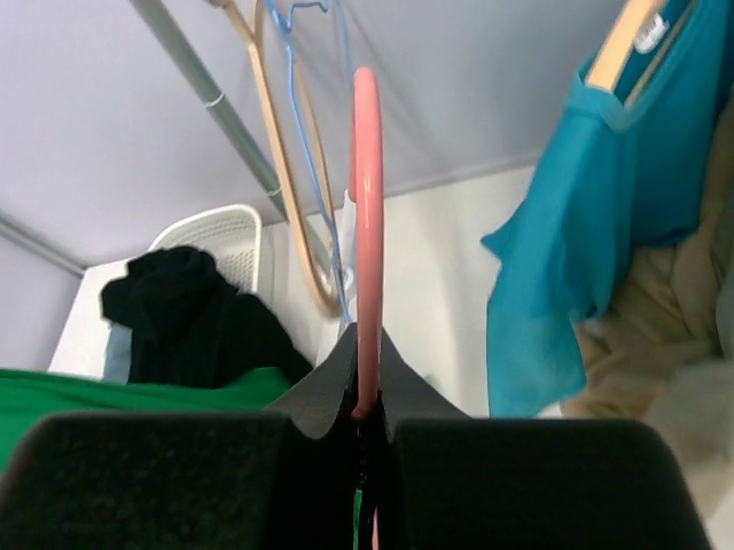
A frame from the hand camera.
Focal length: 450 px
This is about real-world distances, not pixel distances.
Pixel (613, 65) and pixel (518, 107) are 18.1 inches apart.
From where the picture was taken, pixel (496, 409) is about 13.0 inches away.
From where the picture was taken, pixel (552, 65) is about 23.3 inches away.
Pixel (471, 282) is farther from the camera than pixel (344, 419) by 22.7 inches.
